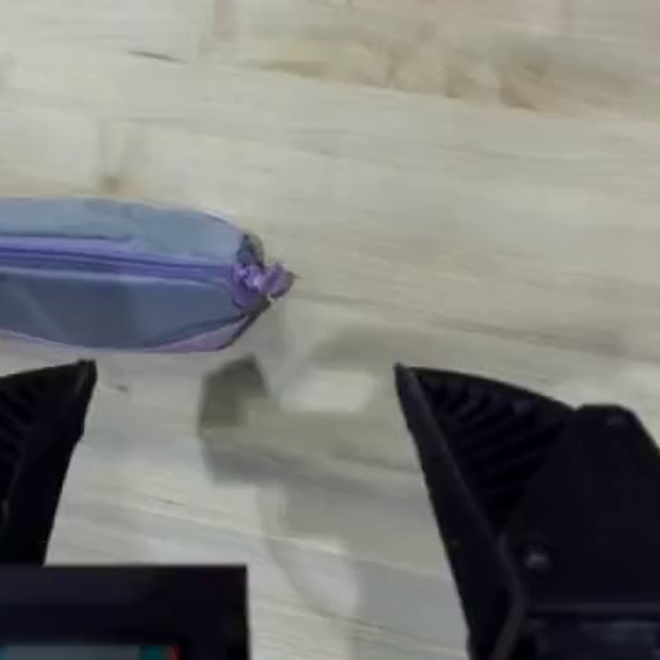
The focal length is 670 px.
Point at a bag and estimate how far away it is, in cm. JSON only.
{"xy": [94, 274], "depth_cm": 35.2}
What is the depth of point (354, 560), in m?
0.399
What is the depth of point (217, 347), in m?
0.408
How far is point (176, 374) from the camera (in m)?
0.416
